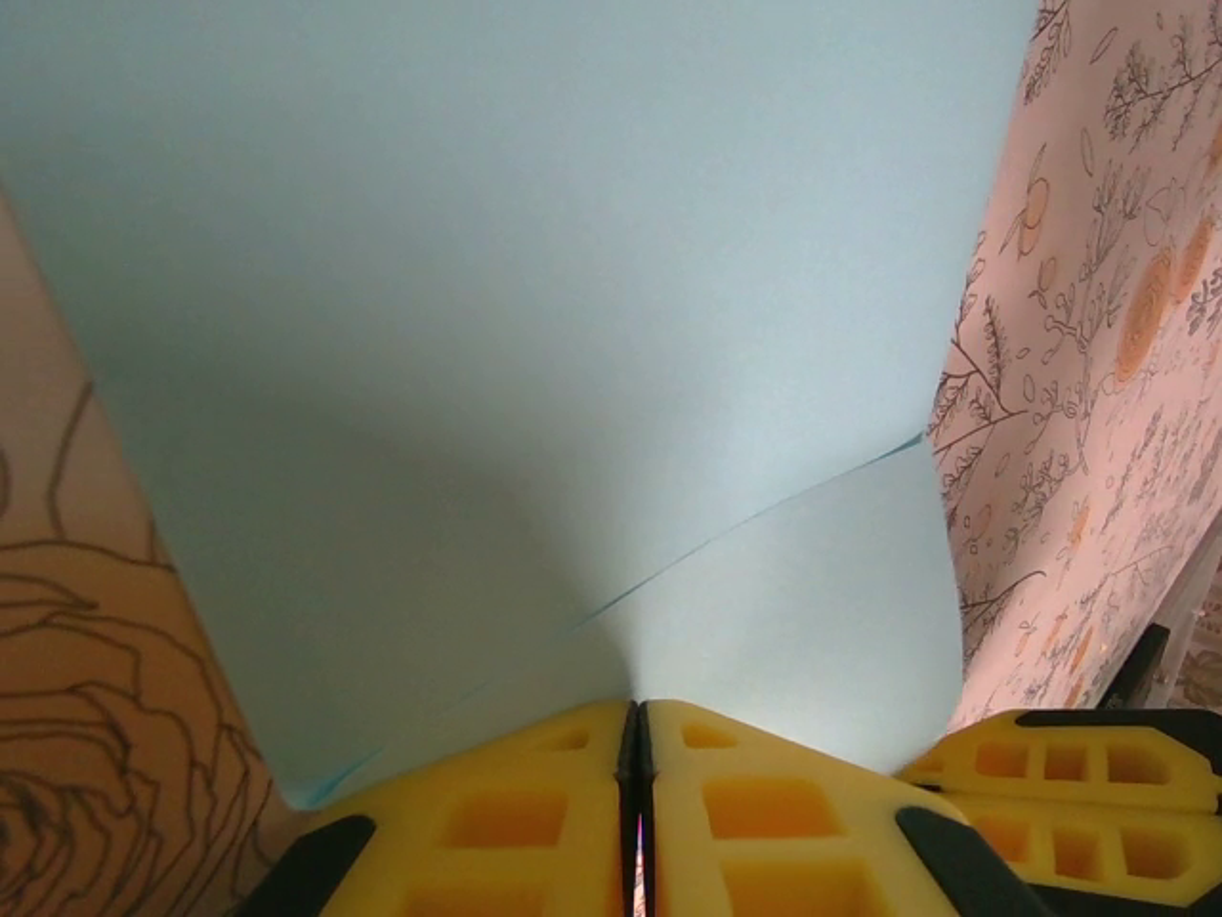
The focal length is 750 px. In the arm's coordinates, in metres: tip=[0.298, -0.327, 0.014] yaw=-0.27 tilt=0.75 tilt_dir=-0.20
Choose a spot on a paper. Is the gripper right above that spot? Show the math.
Paper: pixel (468, 306)
Spot straight below the gripper: (625, 727)
Gap right in the picture: about -0.018 m
Gap up in the picture: about 0.056 m
Picture right, in the arm's axes = (cos(yaw), sin(yaw)) = (cos(-0.27), sin(-0.27)) = (0.964, -0.267)
Picture up, in the arm's axes = (-sin(yaw), cos(yaw)) = (0.267, 0.964)
Move = gap right * picture right + gap up * picture up = -0.018 * (0.964, -0.267) + 0.056 * (0.267, 0.964) = (-0.002, 0.059) m
Goal = tip + move = (0.298, -0.327) + (-0.002, 0.059) = (0.296, -0.268) m
Distance to move = sqrt((-0.002)^2 + 0.059^2) = 0.059 m
Lined up (within 0.02 m)? 0.059 >= 0.02, so no
